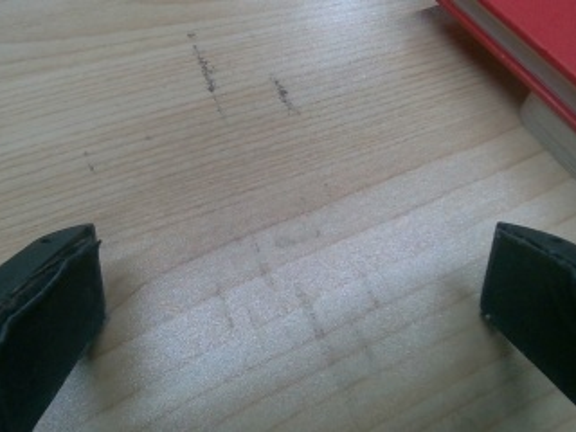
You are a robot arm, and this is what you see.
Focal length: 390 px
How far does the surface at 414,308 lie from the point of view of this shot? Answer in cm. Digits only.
10.0
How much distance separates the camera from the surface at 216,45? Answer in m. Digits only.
0.136
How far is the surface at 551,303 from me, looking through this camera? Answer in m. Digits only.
0.069
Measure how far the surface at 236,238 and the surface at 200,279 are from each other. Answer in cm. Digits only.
1.5
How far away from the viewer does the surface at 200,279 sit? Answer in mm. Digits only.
99
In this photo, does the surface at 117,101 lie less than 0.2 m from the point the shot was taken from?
Yes.
